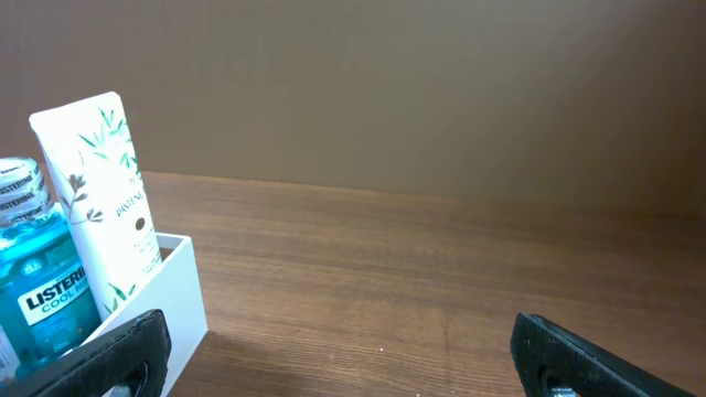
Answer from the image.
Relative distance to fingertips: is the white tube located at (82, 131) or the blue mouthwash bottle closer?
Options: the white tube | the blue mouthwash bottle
the white tube
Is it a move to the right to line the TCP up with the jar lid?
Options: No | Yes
No
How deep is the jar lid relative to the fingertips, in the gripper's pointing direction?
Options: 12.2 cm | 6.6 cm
12.2 cm
